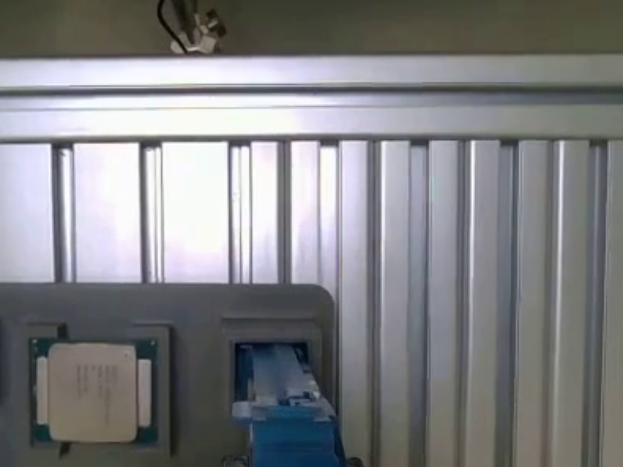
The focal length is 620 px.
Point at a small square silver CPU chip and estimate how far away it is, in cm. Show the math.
Location: (90, 376)
Edges: (92, 344), (92, 442)
Size in the image = 442 - 344 = 98 px
Actual size ≈ 4.2 cm
Distance from the camera = focal length * actual size / size in the image = 620 * 4.2 / 98 = 26.6 cm
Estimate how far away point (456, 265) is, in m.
0.278
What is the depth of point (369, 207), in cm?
27.7
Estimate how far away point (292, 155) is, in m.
0.277
